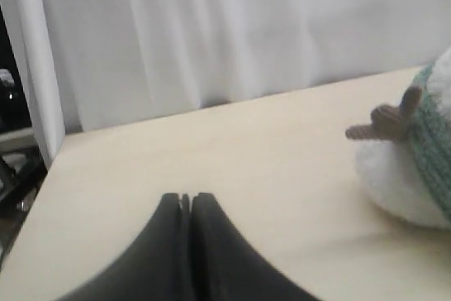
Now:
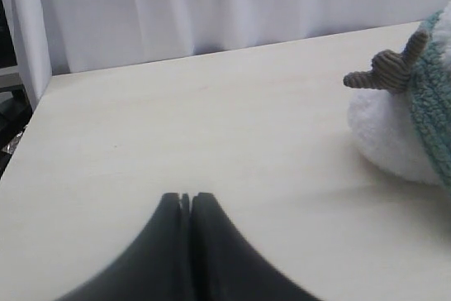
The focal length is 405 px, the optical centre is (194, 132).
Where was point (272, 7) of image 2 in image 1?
[274, 59]
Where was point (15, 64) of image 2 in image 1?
[30, 125]
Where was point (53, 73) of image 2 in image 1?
[66, 132]
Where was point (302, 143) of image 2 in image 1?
[312, 192]
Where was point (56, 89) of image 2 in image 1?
[70, 148]
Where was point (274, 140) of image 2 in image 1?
[283, 190]
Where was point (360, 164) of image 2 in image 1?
[370, 211]
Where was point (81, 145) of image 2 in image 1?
[93, 203]
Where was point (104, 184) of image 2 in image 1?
[116, 242]
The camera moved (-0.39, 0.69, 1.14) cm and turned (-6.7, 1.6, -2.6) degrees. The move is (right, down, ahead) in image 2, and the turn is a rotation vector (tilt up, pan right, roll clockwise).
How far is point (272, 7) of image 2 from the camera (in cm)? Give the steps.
Match in image 1: (274, 59)
Lens distortion: small
With the camera's turn undone = (274, 59) rotated by (6.7, -1.6, 2.6) degrees = (269, 13)
Parallax in y = 13 - 7 = 6 px, too small to triangulate
Depth by eye ≈ 64.8 cm
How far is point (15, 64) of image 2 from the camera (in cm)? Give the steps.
Match in image 1: (30, 125)
Lens distortion: small
With the camera's turn undone = (30, 125) rotated by (6.7, -1.6, 2.6) degrees = (17, 69)
Parallax in y = 69 - 64 = 5 px, too small to triangulate
Depth by eye ≈ 73.5 cm
